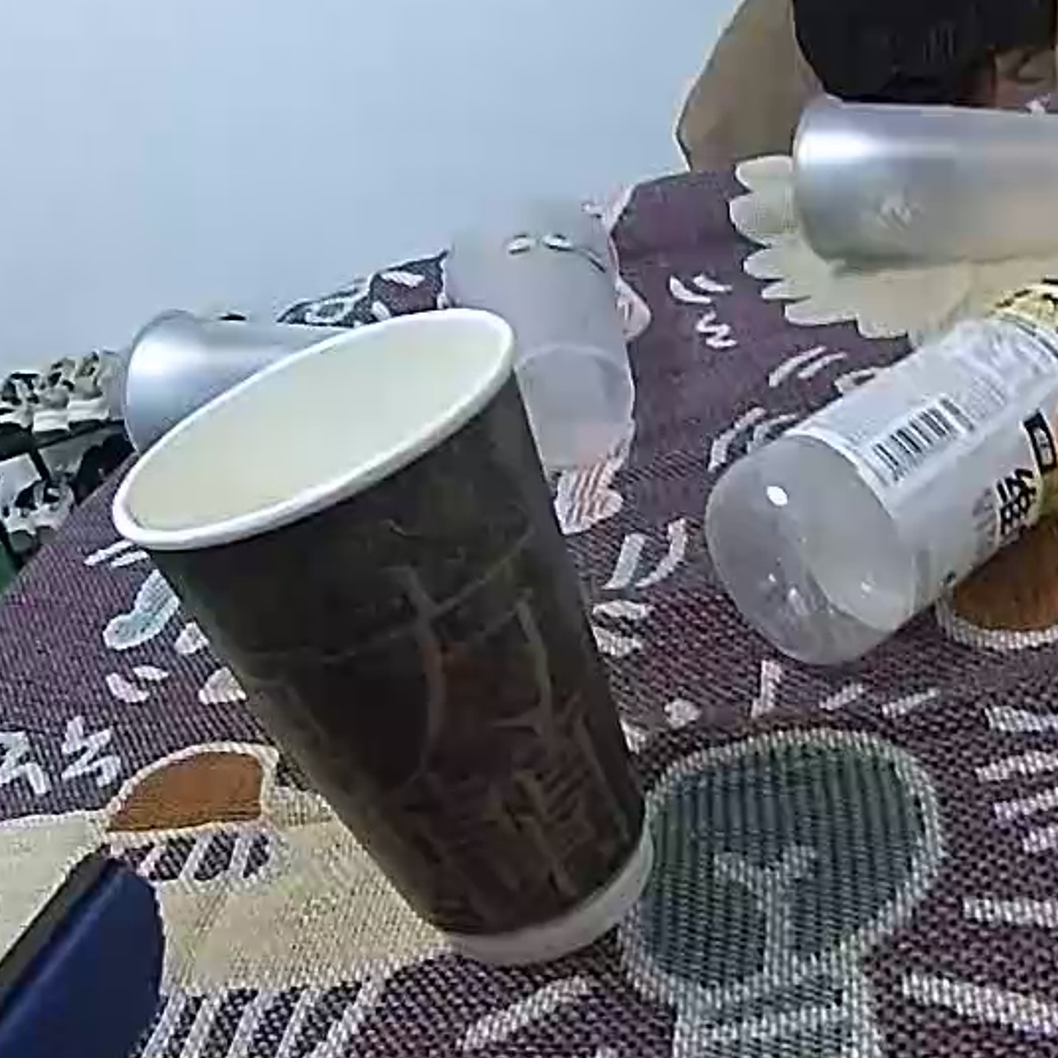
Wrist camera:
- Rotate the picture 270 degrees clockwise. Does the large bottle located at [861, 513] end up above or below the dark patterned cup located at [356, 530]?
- above
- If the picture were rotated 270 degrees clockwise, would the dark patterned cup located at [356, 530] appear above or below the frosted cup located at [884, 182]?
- below
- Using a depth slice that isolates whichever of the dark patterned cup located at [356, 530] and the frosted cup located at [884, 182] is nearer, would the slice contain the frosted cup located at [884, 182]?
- no
